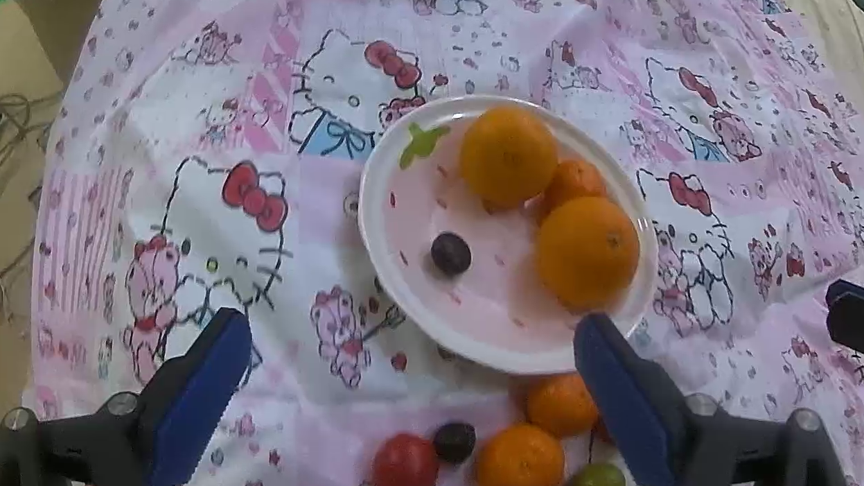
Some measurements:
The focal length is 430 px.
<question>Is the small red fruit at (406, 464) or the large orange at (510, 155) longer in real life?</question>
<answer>the large orange</answer>
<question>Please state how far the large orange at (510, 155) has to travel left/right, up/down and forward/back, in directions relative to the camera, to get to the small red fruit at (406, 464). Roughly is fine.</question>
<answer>left: 62 mm, down: 149 mm, back: 82 mm</answer>
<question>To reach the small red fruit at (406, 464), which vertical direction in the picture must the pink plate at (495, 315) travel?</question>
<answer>down</answer>
